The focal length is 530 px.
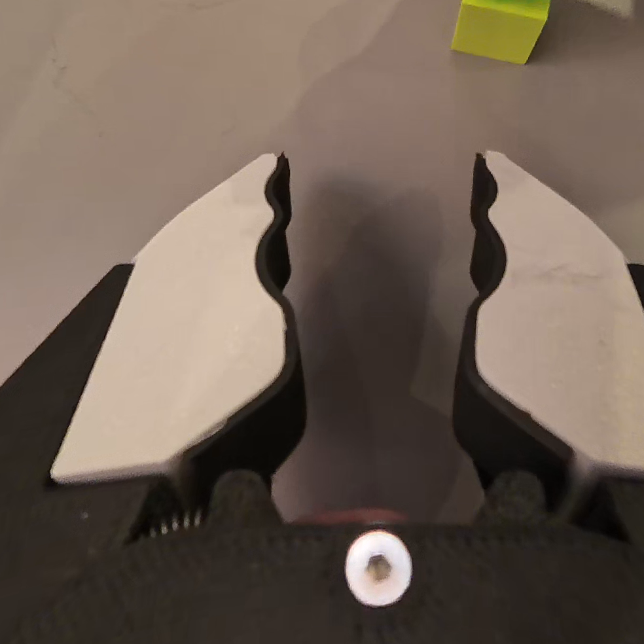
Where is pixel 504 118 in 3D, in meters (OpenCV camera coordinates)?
(0.059, -0.065, 0.152)

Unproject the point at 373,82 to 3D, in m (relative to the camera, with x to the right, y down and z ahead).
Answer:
(0.017, -0.078, 0.157)

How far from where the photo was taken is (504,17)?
132 millimetres

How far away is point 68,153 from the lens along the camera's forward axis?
0.543 feet

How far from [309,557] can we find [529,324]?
0.044 meters

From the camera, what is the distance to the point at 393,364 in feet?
0.499

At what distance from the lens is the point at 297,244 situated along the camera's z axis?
0.157 m

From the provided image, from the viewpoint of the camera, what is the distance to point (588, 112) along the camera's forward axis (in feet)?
0.491

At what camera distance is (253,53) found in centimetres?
16.2

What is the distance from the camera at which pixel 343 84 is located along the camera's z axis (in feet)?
0.519

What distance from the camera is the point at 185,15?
16.5cm

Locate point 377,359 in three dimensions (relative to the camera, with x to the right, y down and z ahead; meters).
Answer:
(0.017, 0.008, 0.153)

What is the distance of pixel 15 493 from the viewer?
2.71 inches
